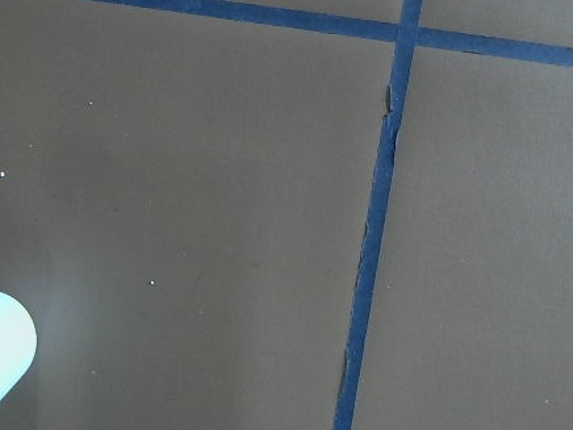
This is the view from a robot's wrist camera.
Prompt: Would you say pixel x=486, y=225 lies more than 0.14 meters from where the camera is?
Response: yep

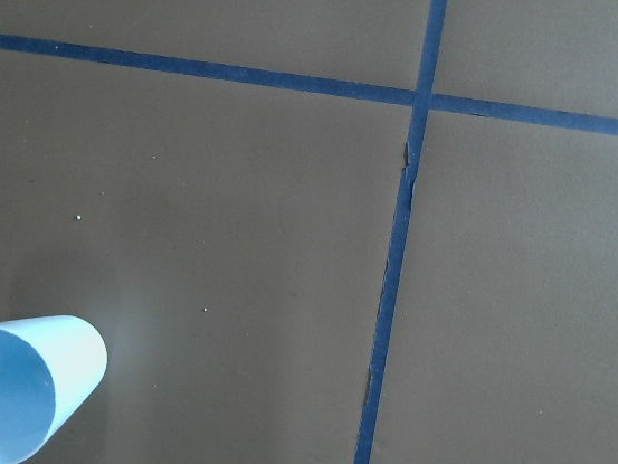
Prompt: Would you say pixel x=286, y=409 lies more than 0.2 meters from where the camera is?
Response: yep

